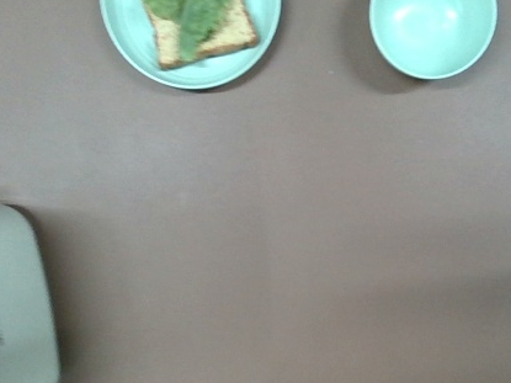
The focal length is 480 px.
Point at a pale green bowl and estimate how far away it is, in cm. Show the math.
Location: (432, 8)
Edges: (370, 13), (496, 13)
Size in pixels = 496 - 370 = 126 px
Actual size ≈ 13.7 cm
Depth = focal length × actual size / size in pixels = 480 × 13.7 / 126 = 52.2 cm
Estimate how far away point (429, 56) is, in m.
0.546
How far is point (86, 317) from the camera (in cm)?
59.5
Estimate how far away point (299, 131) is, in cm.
56.9
